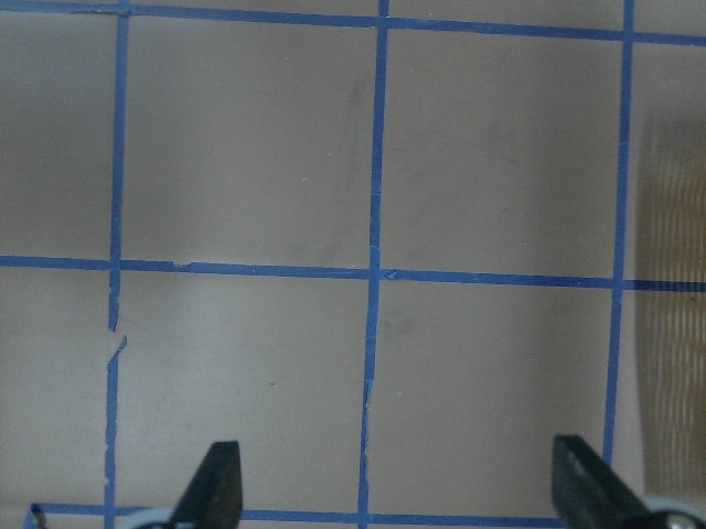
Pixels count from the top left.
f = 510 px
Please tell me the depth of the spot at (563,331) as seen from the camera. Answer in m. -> Looks like 0.497 metres.
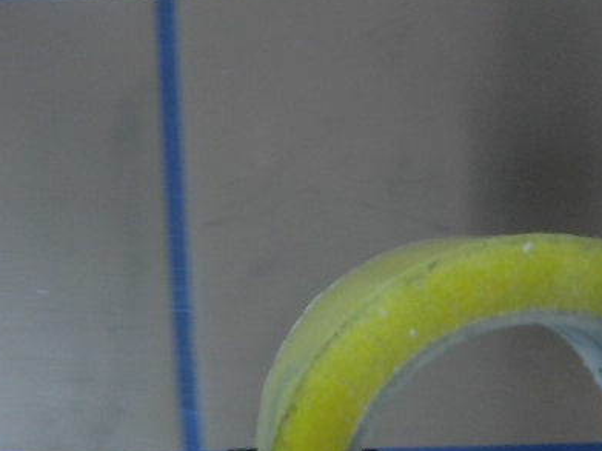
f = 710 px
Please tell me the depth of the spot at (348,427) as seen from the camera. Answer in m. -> Looks like 0.139 metres.
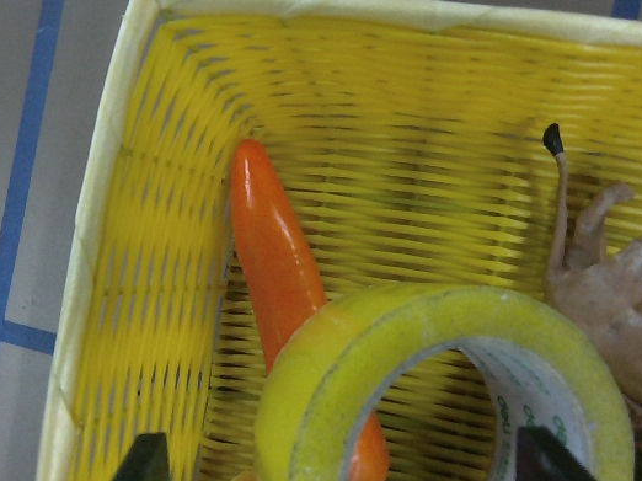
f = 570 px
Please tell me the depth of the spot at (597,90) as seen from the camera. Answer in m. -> Looks like 0.188 metres.
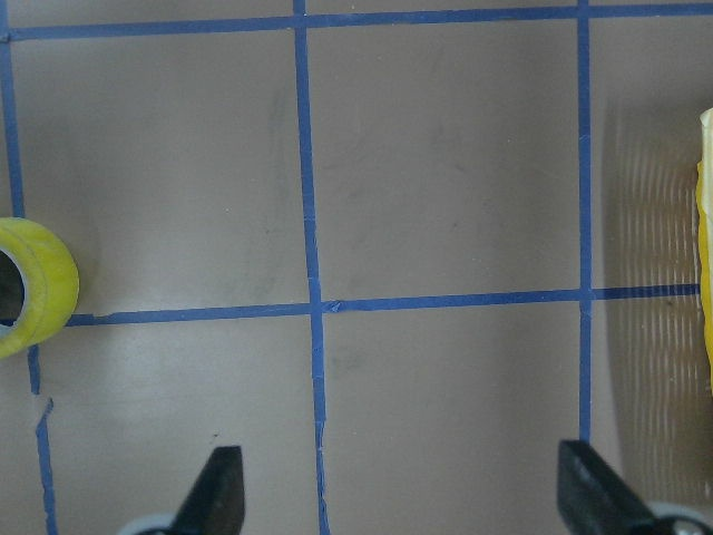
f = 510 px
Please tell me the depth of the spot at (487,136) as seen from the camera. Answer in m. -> Looks like 0.438 metres.
